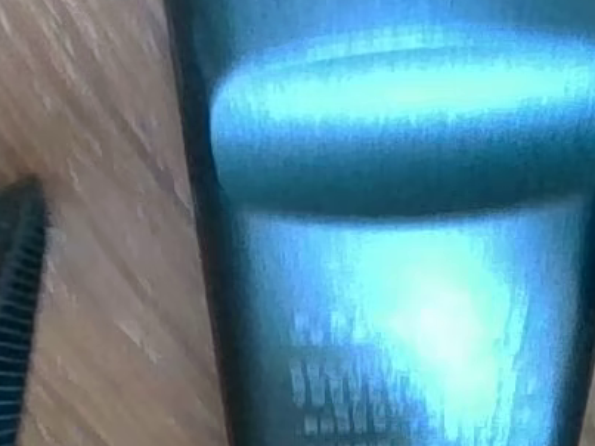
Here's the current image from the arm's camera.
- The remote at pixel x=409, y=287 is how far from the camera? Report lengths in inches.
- About 4.3 inches.
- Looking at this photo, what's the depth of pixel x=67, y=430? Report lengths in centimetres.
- About 15.8 centimetres.
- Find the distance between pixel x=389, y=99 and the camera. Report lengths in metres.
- About 0.094 metres.
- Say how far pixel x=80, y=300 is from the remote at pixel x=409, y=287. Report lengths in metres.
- About 0.052 metres.
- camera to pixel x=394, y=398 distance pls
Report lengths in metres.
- About 0.122 metres.
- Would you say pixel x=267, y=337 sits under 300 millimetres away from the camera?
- Yes.
